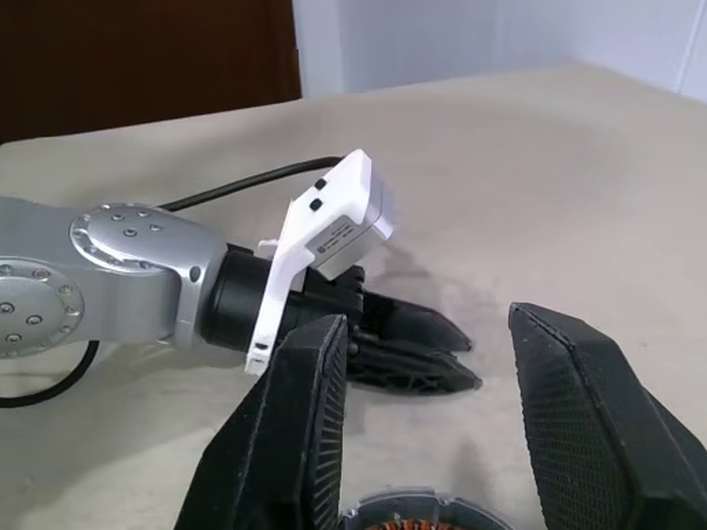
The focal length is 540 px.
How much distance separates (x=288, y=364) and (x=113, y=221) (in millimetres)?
182

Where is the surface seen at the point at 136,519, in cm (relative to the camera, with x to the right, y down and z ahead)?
(-9.4, 11.1, 23.4)

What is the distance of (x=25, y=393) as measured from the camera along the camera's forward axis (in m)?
0.287

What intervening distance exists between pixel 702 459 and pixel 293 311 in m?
0.192

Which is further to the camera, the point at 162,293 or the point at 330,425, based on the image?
the point at 162,293

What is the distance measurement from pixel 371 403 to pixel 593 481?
22.3cm

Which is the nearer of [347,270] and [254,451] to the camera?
[254,451]

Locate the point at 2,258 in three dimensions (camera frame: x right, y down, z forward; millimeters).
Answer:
(-126, -2, 199)

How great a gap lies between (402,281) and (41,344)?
0.213 metres

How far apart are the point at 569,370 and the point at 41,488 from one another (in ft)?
0.861

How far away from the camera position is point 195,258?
0.769 feet

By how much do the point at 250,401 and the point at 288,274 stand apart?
161mm

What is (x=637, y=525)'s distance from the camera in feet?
0.184

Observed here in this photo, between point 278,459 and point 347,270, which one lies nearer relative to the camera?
point 278,459

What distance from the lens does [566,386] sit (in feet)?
0.232

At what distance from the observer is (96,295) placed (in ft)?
0.713

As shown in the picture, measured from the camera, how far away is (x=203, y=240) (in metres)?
0.242

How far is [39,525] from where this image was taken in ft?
0.771

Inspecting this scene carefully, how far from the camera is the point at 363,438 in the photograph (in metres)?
0.263

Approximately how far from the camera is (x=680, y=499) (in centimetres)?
5.5

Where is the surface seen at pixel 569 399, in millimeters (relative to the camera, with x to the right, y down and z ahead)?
(29, 18, 70)
